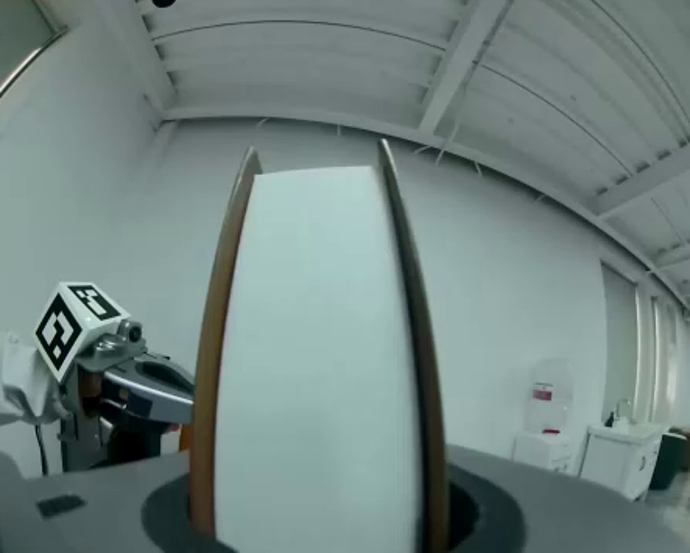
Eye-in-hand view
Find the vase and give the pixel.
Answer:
I can't spot any vase.
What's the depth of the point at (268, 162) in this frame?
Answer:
About 5 ft.
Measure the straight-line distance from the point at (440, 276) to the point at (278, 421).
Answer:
Roughly 5 ft in a straight line.
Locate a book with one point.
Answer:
(312, 390)
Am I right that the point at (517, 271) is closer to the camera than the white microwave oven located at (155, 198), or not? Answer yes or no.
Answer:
This photo doesn't show any white microwave oven.
